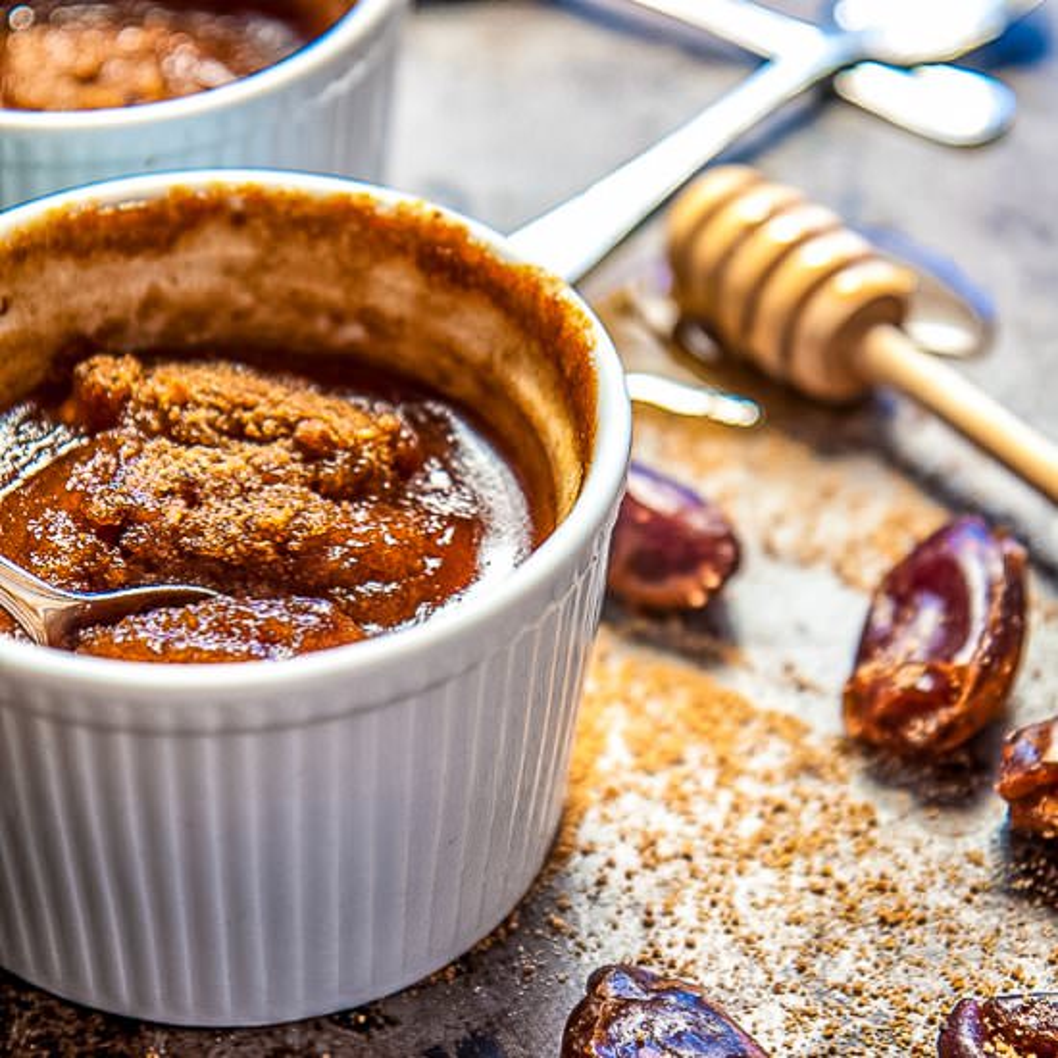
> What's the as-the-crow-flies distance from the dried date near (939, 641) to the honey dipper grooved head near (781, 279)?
0.077 metres.
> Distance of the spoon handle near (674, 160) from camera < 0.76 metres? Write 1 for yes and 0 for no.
1
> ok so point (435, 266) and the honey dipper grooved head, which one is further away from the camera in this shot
The honey dipper grooved head.
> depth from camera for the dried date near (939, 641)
0.411 metres.
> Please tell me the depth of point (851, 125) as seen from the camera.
0.525 metres.
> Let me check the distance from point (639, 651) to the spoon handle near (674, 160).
0.095 metres.
